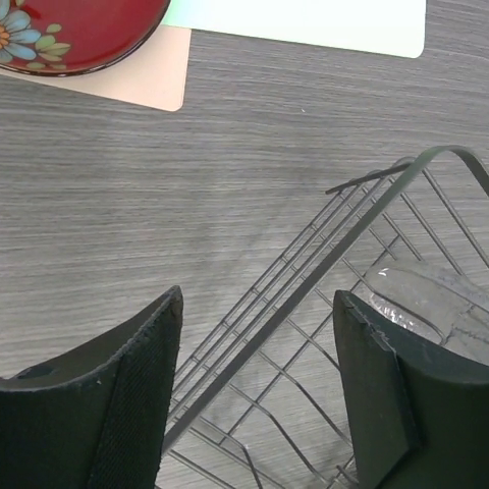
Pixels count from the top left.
[request] Side of the small red floral plate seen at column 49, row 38 with respect to the end effector: left or right?
[reply] left
[request] How much approach distance remains between the fingertips and the small red floral plate? (in inches) Digits only.
[reply] 6.4
